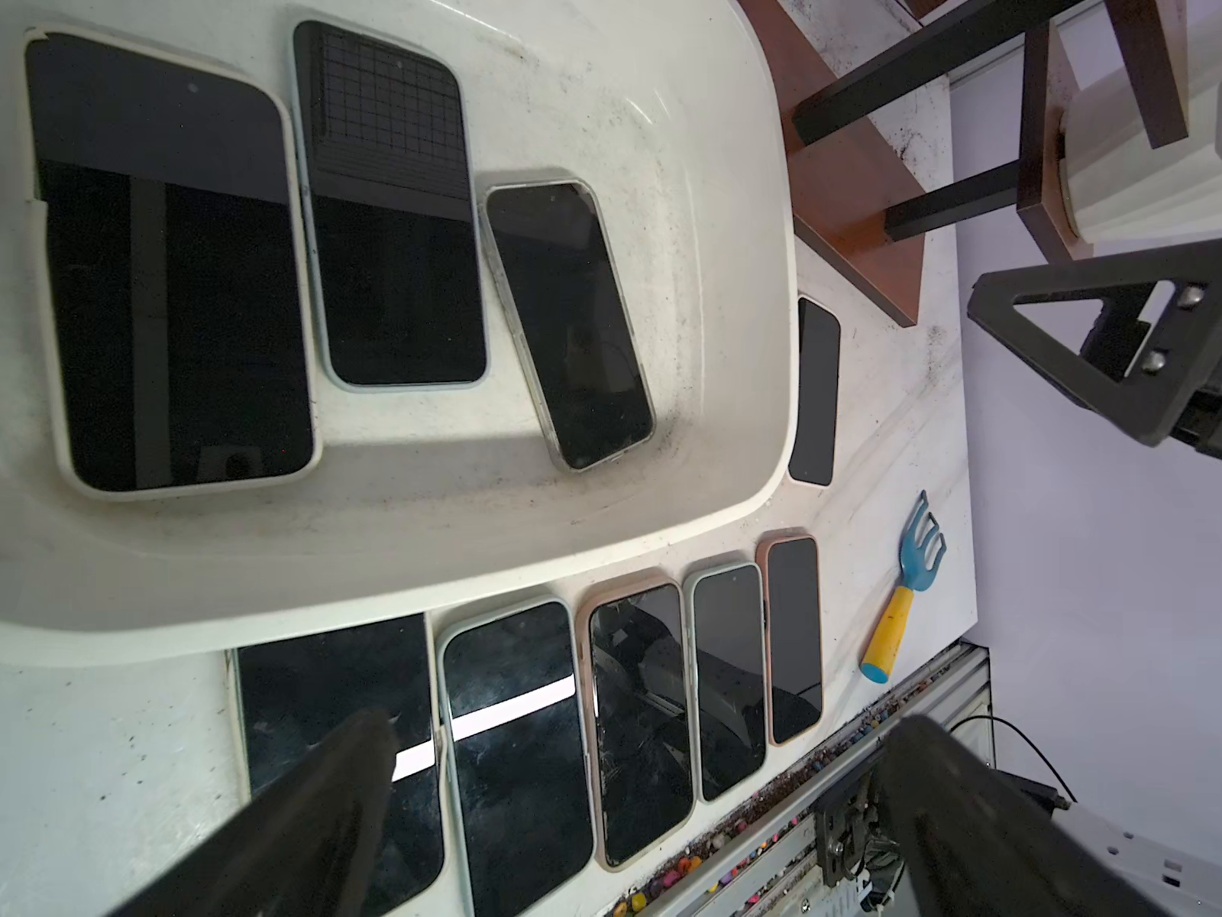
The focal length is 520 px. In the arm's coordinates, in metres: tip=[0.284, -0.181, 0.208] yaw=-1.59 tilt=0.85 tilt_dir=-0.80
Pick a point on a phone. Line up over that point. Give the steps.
Phone: pixel (548, 243)
Spot straight below the gripper: (397, 601)
Error right in the picture ≈ 0.071 m
Error up in the picture ≈ 0.179 m
Picture right, in the arm's axes = (cos(yaw), sin(yaw)) = (cos(-1.59), sin(-1.59)) = (-0.019, -1.000)
Picture up, in the arm's axes = (-sin(yaw), cos(yaw)) = (1.000, -0.019)
Move = error right × picture right + error up × picture up = 0.071 × (-0.019, -1.000) + 0.179 × (1.000, -0.019) = (0.178, -0.074) m
New position = tip + move = (0.284, -0.181) + (0.178, -0.074) = (0.462, -0.255) m
Distance to move = √(0.178² + (-0.074)²) = 0.193 m
Lined up already (within 0.02 m)? 0.193 ≥ 0.02, so no
